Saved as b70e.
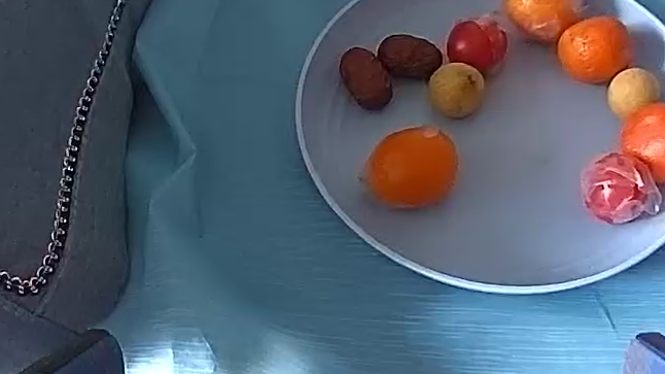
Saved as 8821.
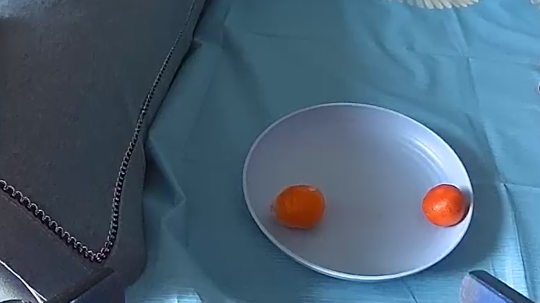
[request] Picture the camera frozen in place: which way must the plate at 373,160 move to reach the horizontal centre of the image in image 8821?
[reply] Left.
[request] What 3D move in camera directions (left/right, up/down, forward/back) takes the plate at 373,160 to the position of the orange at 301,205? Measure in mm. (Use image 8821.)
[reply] 68 millimeters to the left, 33 millimeters down, 67 millimeters back.
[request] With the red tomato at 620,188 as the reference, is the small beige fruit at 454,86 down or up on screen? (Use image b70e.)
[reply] Up.
